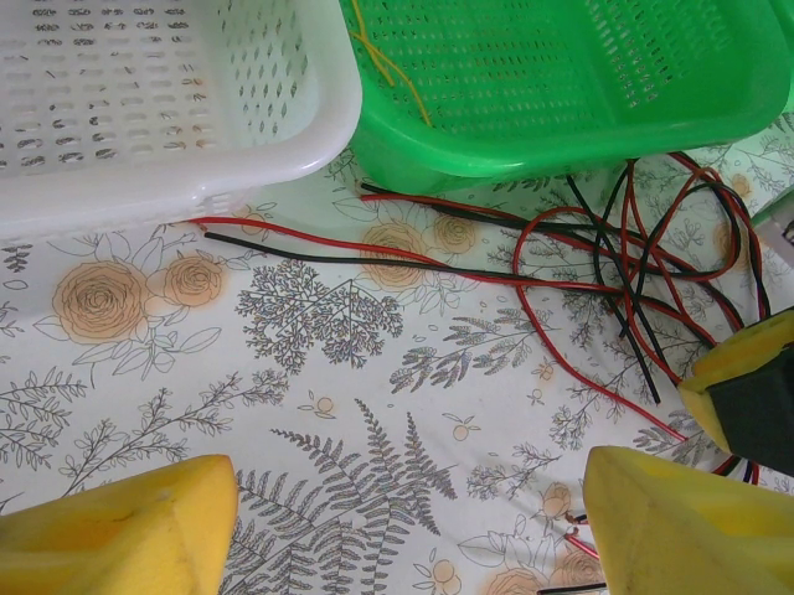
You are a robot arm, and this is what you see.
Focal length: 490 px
In the wrist image, what vertical offset does the white basket at <147, 110> have from the end effector's pointing axis? Answer in a sentence.
I'd say 51 mm up.
In order to align with the white basket at <147, 110>, should the arm translate left or right? Tell me briefly.
Left for the white basket at <147, 110>.
Tell me how much farther the gripper must advance to line up with the green basket at <536, 87>. Answer in a sentence.
The green basket at <536, 87> is 297 mm ahead.
What's the left-right separation from the fingertips to the green basket at <536, 87>? Tell me briefly.
91 mm right or so.
What's the camera depth reading for the white basket at <147, 110>? Tell me briefly.
Roughly 251 mm from the viewpoint.
